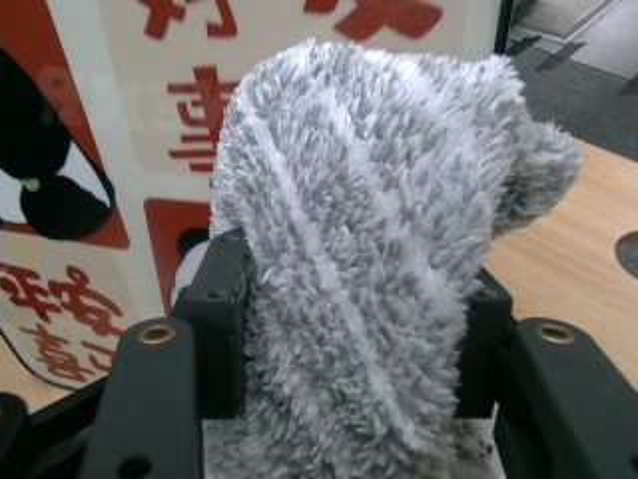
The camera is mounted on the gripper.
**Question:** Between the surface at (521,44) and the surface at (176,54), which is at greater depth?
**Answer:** surface at (521,44)

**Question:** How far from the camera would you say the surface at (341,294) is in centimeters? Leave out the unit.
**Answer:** 8.0

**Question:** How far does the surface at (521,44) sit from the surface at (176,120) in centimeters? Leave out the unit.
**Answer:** 179.5

